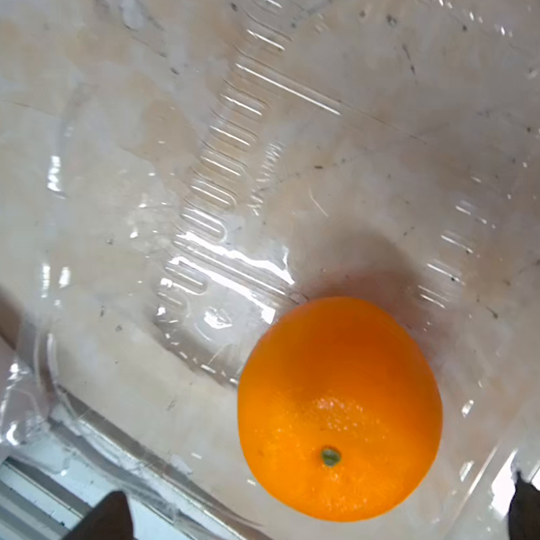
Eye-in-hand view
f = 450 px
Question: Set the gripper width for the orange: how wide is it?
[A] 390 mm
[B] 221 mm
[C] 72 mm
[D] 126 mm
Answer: [C]

